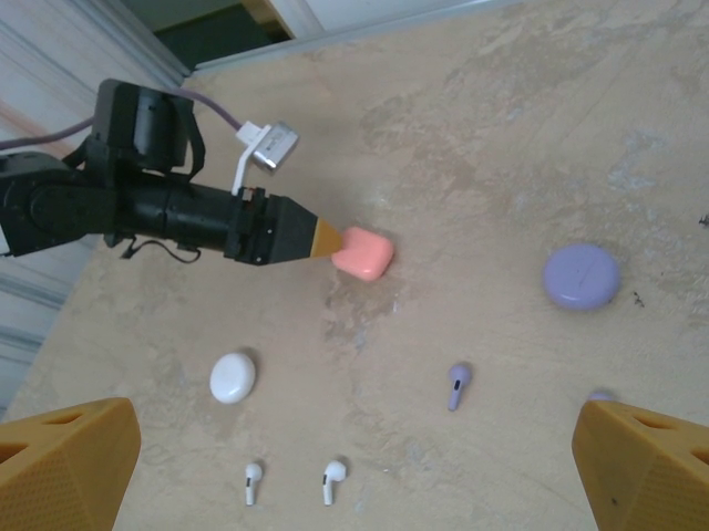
- To tow the white case at x=234, y=377 toward the nearer side edge of the picture, do you pull it left? Answer in JSON.
- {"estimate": "yes"}
- Looking at a transparency of this image from its reverse side, is the purple case at x=582, y=276 to the left or right? Answer in JSON.
- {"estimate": "left"}
